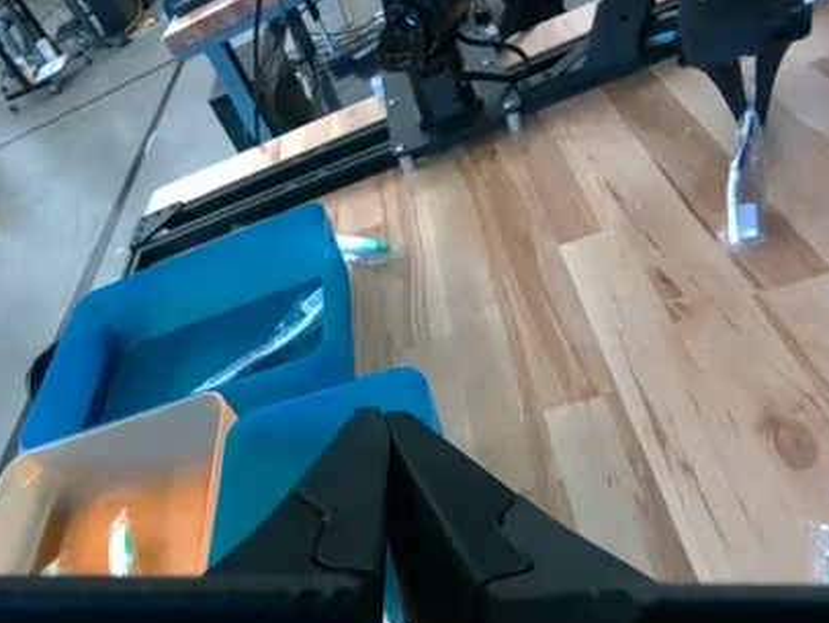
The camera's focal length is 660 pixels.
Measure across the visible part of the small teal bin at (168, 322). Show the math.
Real size ≈ 26.4 cm
Edge pixels: (43, 381), (348, 286)
Size in pixels = √((348 − 43)² + (381 − 286)²) = 319 px
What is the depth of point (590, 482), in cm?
35.0
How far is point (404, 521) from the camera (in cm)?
8.6
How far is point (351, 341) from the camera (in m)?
0.49
